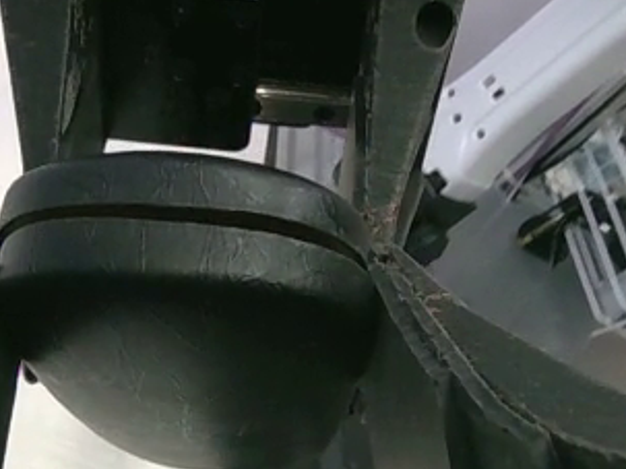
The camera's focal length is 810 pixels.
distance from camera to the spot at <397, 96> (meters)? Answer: 0.163 m
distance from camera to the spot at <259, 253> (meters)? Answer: 0.110 m
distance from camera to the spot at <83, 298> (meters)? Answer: 0.109 m
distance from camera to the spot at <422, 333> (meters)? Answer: 0.106 m
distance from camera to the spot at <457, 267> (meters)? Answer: 0.757 m
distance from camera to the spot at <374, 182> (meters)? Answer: 0.163 m
